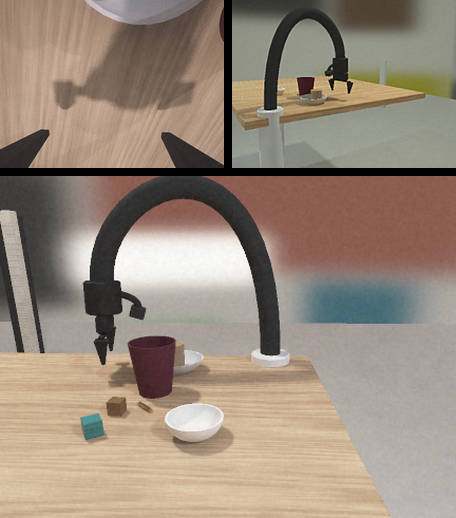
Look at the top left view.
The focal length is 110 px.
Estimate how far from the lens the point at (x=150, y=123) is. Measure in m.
0.133 m
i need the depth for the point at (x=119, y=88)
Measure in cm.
12.2 cm
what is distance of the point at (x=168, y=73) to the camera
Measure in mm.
119 mm
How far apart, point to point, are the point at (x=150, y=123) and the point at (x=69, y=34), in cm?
13.1 cm
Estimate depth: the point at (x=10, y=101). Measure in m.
0.123 m
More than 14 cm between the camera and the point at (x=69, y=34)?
Nope
